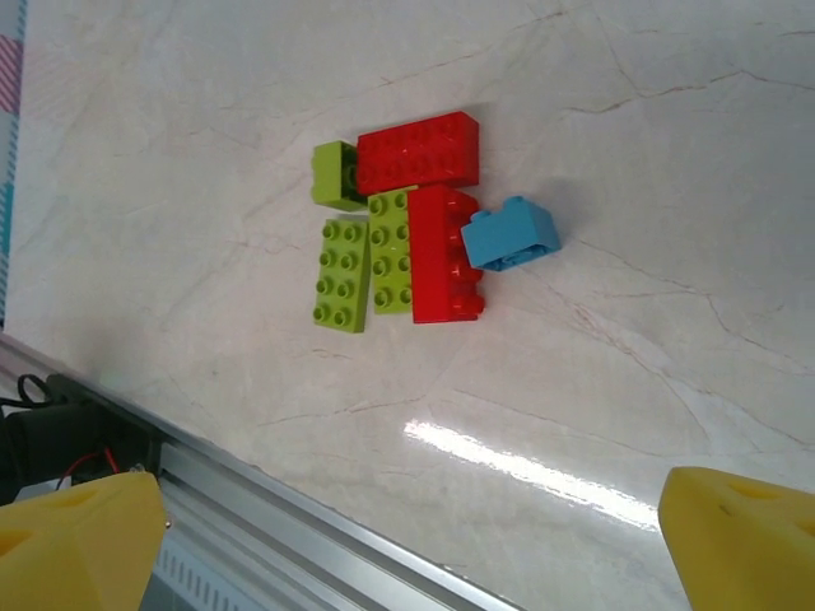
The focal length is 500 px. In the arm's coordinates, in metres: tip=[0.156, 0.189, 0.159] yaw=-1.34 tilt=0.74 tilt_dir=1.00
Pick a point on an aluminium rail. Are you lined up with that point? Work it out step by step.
Aluminium rail: pixel (256, 503)
Spot straight below the gripper: (593, 399)
Offset right in the picture ≈ -0.225 m
Offset up in the picture ≈ -0.086 m
Picture right, in the arm's axes = (cos(yaw), sin(yaw)) = (cos(-1.34), sin(-1.34)) = (0.229, -0.973)
Picture up, in the arm's axes = (-sin(yaw), cos(yaw)) = (0.973, 0.229)
Move = offset right × picture right + offset up × picture up = -0.225 × (0.229, -0.973) + (-0.086) × (0.973, 0.229) = (-0.135, 0.199) m
Goal = tip + move = (0.156, 0.189) + (-0.135, 0.199) = (0.021, 0.388) m
Distance to move = √((-0.135)² + 0.199²) = 0.240 m
Lined up (within 0.02 m)? 0.240 ≥ 0.02, so no
